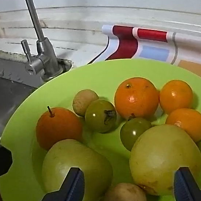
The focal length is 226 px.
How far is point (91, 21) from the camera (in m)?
0.330
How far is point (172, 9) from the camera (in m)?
0.271
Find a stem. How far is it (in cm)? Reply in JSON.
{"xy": [50, 112], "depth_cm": 17.3}
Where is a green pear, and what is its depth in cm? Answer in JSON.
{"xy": [71, 155], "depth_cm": 13.2}
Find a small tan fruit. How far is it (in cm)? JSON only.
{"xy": [85, 101], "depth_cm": 20.7}
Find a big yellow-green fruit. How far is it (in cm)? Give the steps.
Position in the image: (164, 159)
Edges: (134, 182), (190, 137)
Span in the image = sqrt((190 - 134)^2 + (182 - 137)^2) = 72 px
Real span: about 4.6 cm
Distance from the camera = focal length * real span / span in the image = 226 * 4.6 / 72 = 14.4 cm
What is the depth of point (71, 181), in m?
0.099
